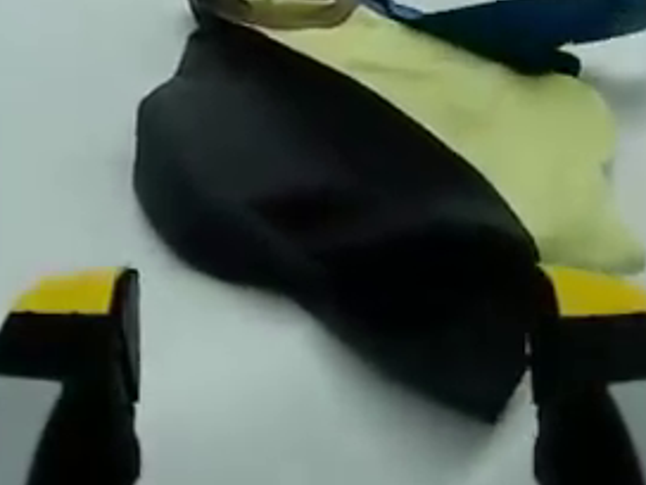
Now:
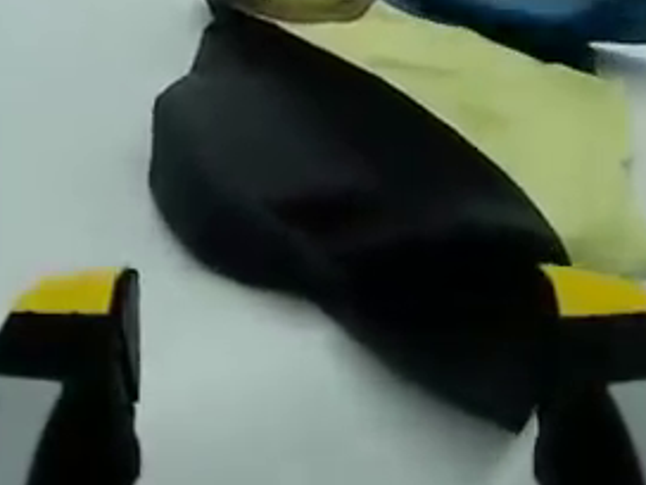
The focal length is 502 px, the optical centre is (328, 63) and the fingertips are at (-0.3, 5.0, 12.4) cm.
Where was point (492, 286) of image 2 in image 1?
[467, 283]
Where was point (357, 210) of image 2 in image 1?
[332, 208]
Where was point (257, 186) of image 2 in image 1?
[241, 189]
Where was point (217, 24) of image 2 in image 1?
[201, 31]
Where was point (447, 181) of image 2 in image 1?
[422, 181]
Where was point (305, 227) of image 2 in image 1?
[284, 226]
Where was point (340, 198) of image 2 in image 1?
[317, 196]
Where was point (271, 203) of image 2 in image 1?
[254, 203]
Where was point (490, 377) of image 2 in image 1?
[469, 372]
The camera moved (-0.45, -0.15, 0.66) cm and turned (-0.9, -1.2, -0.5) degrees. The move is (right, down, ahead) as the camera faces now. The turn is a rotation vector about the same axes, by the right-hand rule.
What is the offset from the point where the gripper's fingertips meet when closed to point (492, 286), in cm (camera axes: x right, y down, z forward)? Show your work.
Same point in image 1: (467, 283)
Lens distortion: too large to triangulate
Depth by eye ≈ 15.2 cm
Right of the camera ≈ 5.6 cm
Down from the camera ≈ 7.6 cm
From the fingertips = (right, down, depth) − fingertips = (5.6, 7.6, 15.2) − (-0.3, 5.0, 12.4) = (5.9, 2.6, 2.8) cm
Is that point where the fingertips would close? no
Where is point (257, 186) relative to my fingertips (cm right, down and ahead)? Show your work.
Same point in image 1: (241, 189)
Lens distortion: small
With the camera's turn undone = (241, 189) rotated by (0.9, 1.2, 0.5) degrees = (251, 180)
Disparity in x = 251 − 257 = -6 px, too small to triangulate
Depth by eye ≈ 19.1 cm
Right of the camera ≈ -2.8 cm
Down from the camera ≈ 4.8 cm
From the fingertips = (right, down, depth) − fingertips = (-2.8, 4.8, 19.1) − (-0.3, 5.0, 12.4) = (-2.5, -0.2, 6.7) cm
Is that point where the fingertips would close? no
